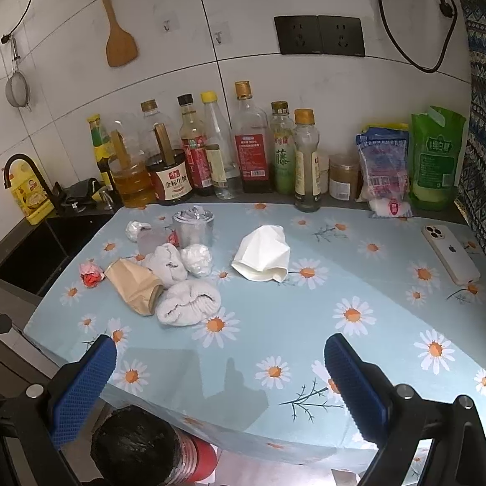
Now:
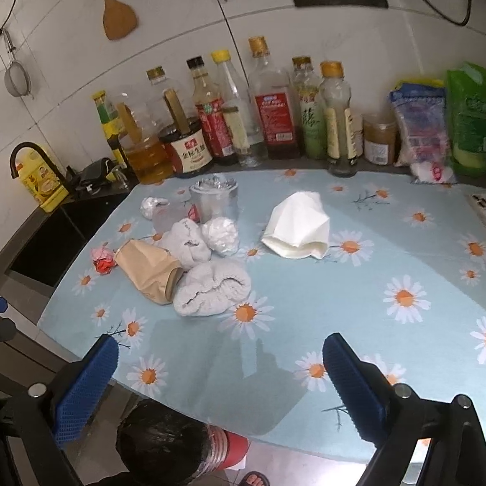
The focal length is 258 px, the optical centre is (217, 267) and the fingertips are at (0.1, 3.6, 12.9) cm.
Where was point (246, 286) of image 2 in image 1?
[217, 302]
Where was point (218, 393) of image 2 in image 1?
[192, 390]
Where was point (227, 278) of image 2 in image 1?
[202, 294]
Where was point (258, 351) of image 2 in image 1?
[226, 356]
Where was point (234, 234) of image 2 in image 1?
[209, 259]
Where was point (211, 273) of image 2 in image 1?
[188, 290]
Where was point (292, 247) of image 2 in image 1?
[257, 272]
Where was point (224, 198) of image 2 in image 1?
[202, 227]
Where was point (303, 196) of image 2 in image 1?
[269, 229]
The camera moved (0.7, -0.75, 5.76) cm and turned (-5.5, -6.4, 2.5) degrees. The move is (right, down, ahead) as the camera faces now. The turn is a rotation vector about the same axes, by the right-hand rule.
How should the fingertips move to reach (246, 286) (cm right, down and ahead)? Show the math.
Match in image 1: (217, 302)
Lens distortion: too large to triangulate
Depth by eye ≈ 28.1 cm
Right of the camera = (x − centre x) × depth ÷ focal length = (246 − 217) × 28.1 ÷ 258 = 3.2 cm
Down from the camera = (y − centre y) × depth ÷ focal length = (286 − 267) × 28.1 ÷ 258 = 2.1 cm
From the fingertips = (right, down, depth) − fingertips = (3.2, 2.1, 28.1) − (0.1, 3.6, 12.9) = (3.1, -1.5, 15.2) cm
Would closing now pinch that exact spot? no
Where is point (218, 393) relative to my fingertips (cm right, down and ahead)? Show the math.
Match in image 1: (192, 390)
Lens distortion: noticeable, but triangulation still works here
Corrected for the turn = (192, 390) rotated by (5.5, 6.4, -2.5) degrees = (226, 361)
Disparity in y = 361 − 393 = -32 px
Pixels from centre = 361 − 267 = 94 px
Depth = (focal length × move down − pixels from centre × move ahead) ÷ disparity = (258 × (-0.75) − 94 × 5.76) ÷ (-32) = (-193.5 − 541.44) ÷ (-32) = -734.94 ÷ (-32) = 23.0 cm
Right of the camera ≈ 0.1 cm
Down from the camera ≈ 12.4 cm
From the fingertips = (right, down, depth) − fingertips = (0.1, 12.4, 23.0) − (0.1, 3.6, 12.9) = (0.0, 8.8, 10.1) cm
Would closing now pinch that exact spot? no
